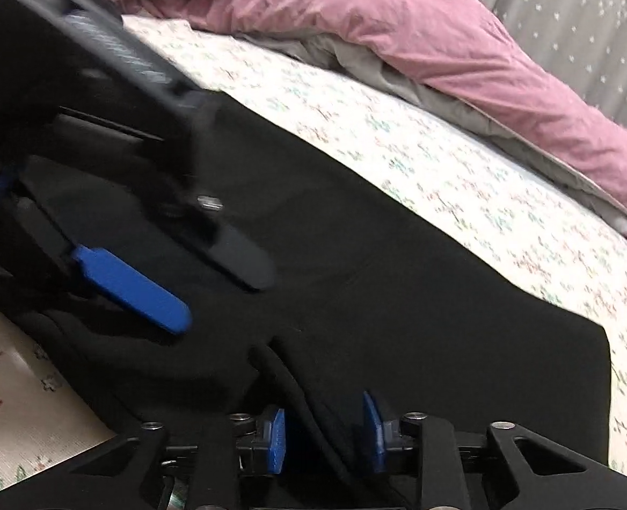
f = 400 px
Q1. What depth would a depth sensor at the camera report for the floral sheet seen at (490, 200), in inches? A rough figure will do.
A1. About 17 inches.

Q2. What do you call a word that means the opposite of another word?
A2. A word with the opposite meaning is called an antonym.

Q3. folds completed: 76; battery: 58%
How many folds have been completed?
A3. 76 folds

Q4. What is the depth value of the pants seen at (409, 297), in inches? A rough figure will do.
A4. About 8 inches.

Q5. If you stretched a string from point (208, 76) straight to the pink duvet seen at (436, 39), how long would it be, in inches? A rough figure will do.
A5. About 17 inches.

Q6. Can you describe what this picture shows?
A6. Black and blue gripper fingers are held over a piece of black clothing spread on a flower-patterned sheet, with pink and grey bedding behind it.

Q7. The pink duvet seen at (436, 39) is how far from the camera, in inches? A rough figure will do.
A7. About 26 inches.

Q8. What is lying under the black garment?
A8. A floral sheet

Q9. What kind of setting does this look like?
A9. On a bed

